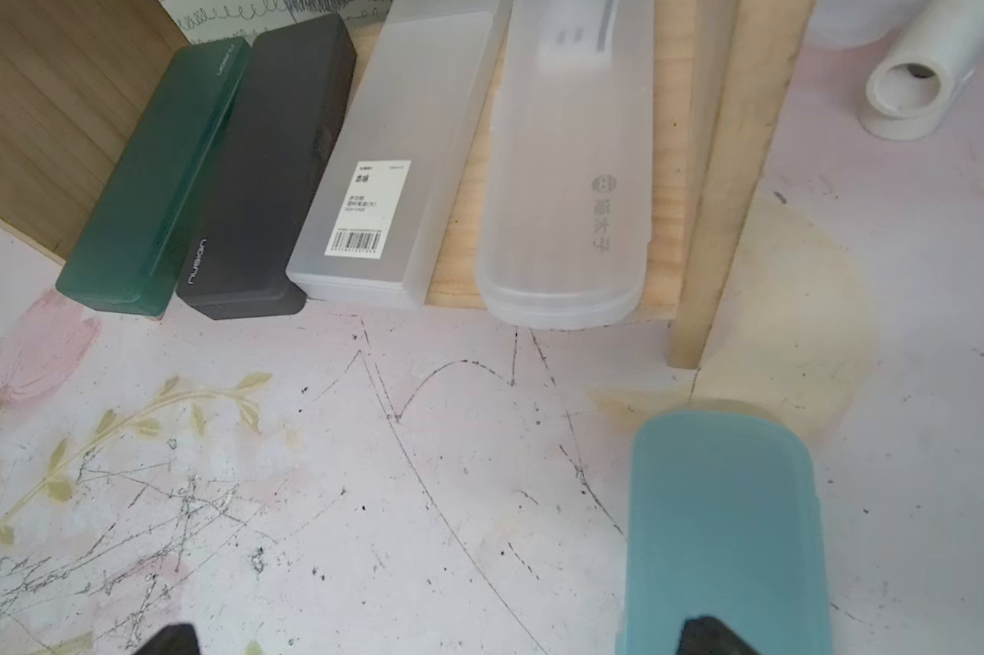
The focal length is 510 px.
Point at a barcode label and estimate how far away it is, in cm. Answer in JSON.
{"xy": [371, 199], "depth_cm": 25.9}
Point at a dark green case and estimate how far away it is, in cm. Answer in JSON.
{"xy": [122, 269], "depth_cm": 30.6}
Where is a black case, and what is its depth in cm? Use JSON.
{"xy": [290, 107], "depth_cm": 31.1}
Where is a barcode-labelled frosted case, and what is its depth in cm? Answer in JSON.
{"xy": [366, 254], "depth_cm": 24.7}
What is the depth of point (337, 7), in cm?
51.8
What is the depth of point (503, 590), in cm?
25.6
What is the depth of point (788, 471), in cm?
22.4
